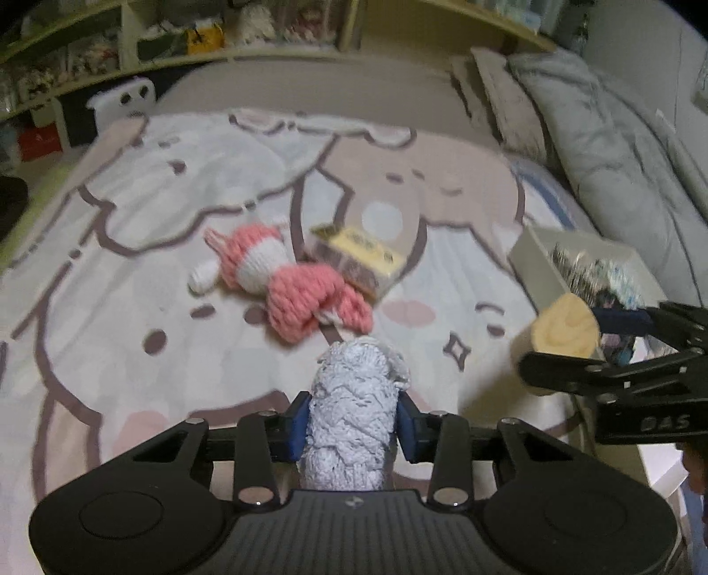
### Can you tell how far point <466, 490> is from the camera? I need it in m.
0.062 m.

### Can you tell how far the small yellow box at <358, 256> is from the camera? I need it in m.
0.246 m.

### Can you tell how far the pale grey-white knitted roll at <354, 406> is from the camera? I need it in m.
0.123 m.

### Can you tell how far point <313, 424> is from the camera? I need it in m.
0.123 m.

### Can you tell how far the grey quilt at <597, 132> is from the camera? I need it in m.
0.480 m.

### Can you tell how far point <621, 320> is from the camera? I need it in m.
0.175 m.

